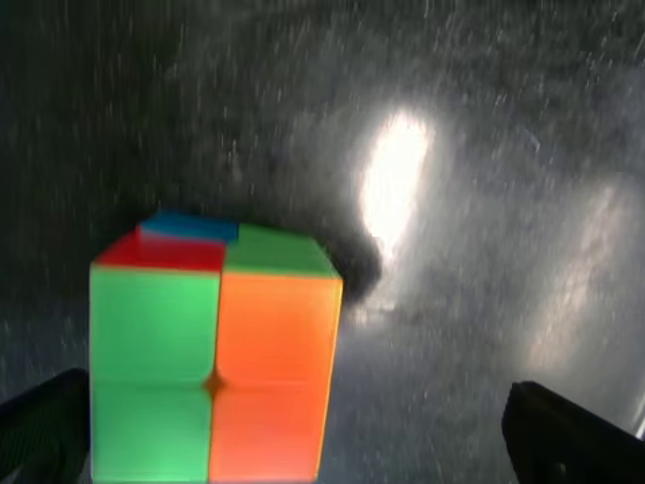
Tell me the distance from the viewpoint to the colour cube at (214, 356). 94 millimetres
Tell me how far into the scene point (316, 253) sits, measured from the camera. 120 millimetres
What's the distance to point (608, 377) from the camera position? 180 millimetres
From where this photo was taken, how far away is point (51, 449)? 78 millimetres
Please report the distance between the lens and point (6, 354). 135 millimetres
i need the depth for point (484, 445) 177 millimetres
